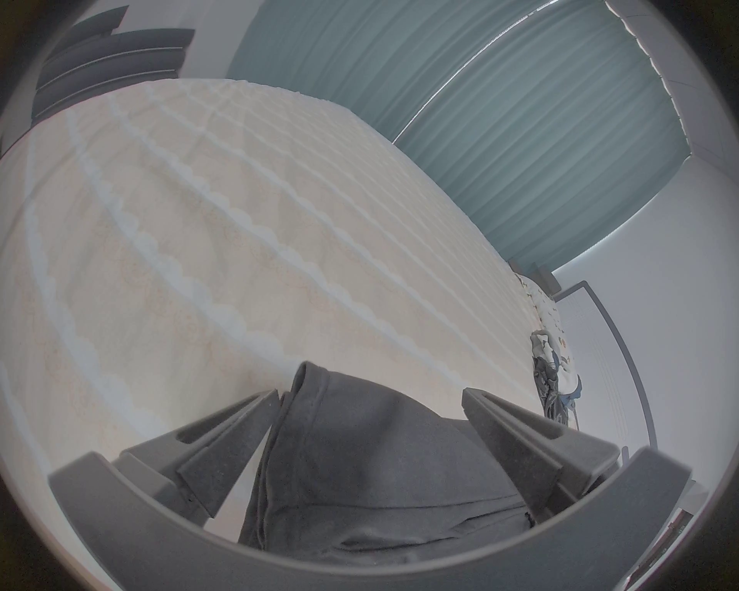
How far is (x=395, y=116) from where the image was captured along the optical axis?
105.5 centimetres

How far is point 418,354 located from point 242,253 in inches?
7.41

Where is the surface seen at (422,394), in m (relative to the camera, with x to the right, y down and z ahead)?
(0.052, 0.096, 0.178)

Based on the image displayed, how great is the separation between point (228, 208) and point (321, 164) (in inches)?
7.94

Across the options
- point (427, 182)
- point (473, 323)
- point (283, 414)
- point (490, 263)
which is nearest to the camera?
point (283, 414)

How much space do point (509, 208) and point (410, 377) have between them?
1651mm

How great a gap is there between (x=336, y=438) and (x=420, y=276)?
23.5 centimetres

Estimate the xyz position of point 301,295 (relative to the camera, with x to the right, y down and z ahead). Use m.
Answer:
(-0.053, 0.000, 0.153)

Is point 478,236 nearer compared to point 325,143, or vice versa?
point 325,143

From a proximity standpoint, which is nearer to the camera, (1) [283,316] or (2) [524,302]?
(1) [283,316]

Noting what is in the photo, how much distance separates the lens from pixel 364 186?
1.097 feet

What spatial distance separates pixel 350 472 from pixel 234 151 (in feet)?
1.092

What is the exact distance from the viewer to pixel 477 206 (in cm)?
131.9

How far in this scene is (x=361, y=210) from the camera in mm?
280

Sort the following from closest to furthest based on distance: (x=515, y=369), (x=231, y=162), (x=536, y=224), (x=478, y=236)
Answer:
(x=231, y=162) → (x=515, y=369) → (x=478, y=236) → (x=536, y=224)

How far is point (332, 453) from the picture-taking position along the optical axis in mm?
100

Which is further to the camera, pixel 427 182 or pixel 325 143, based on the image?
pixel 427 182

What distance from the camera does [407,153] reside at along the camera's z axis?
120.7cm

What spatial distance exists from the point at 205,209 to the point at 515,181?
5.592 feet

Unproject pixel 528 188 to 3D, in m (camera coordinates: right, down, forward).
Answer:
(1.160, -0.779, 1.097)

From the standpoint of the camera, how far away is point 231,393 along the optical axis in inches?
3.60

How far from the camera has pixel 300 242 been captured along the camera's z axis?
0.179 meters

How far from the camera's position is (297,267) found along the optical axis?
16.3 cm
